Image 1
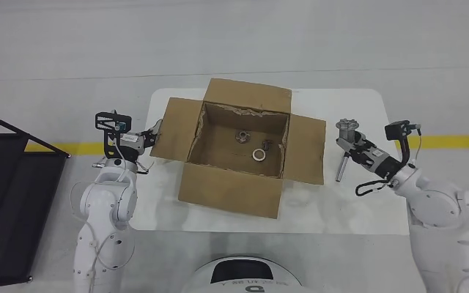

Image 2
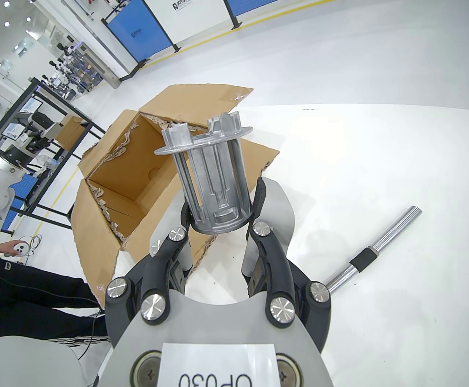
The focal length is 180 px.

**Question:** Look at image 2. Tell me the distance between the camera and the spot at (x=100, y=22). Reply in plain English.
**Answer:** The distance between the lens and the spot at (x=100, y=22) is 3.36 m.

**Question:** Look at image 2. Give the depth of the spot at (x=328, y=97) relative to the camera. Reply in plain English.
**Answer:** By my estimate, the spot at (x=328, y=97) is 1.17 m from the camera.

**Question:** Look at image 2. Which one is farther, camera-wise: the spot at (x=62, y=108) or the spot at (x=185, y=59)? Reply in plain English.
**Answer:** Measured from the camera, the farther of the spot at (x=62, y=108) and the spot at (x=185, y=59) is the spot at (x=185, y=59).

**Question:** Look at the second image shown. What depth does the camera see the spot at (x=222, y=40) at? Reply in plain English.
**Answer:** The depth at the spot at (x=222, y=40) is 2.45 m.

